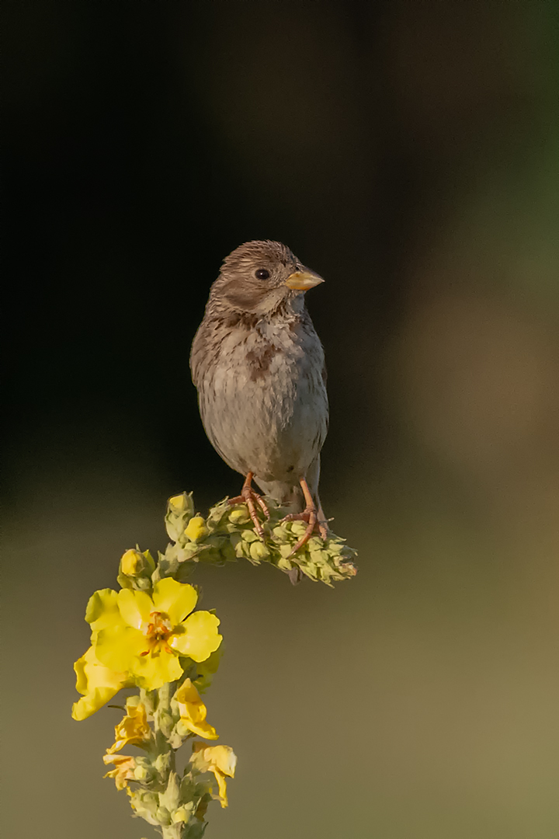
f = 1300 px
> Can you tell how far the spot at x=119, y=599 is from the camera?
About 48.0 centimetres.
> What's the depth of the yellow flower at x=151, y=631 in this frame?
About 47.6 centimetres from the camera.
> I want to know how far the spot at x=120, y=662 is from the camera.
I'd say 47.8 centimetres.
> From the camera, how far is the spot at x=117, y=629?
I'd estimate 48.1 centimetres.
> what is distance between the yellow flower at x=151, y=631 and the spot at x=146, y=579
Around 2.2 centimetres, point to point.
